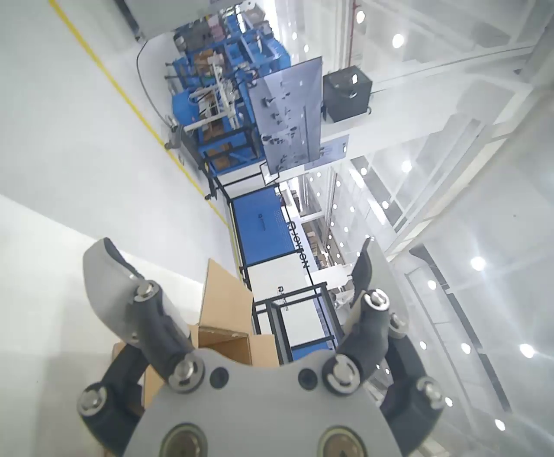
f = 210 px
(1) Are the camera and the spot at pixel (180, 118) separated by more than 4.9 m? Return a boolean.
Solution: false
(2) Compute the depth of the spot at pixel (199, 41) in camera coordinates. [meters] Just the number.
Solution: 3.77
(3) What depth does the camera see the spot at pixel (428, 339) at? [meters] Just the number.
Solution: 4.84
(4) How far is the spot at pixel (155, 79) located from the spot at pixel (199, 41)? [meters] Just the number.
Solution: 2.19
(5) How far away does the spot at pixel (428, 78) sit from the point where this was shot? [meters] Just the number.
Solution: 3.15
(6) am i right that the spot at pixel (200, 38) is further from camera than the spot at pixel (155, 79)
Return a boolean.
Solution: true
(7) Now find how far the spot at pixel (180, 118) is from the spot at pixel (428, 78). [meters] Just the number.
Solution: 3.99
(8) In this picture, how far from the camera is the spot at pixel (348, 210)? [meters] Just the number.
Solution: 6.29
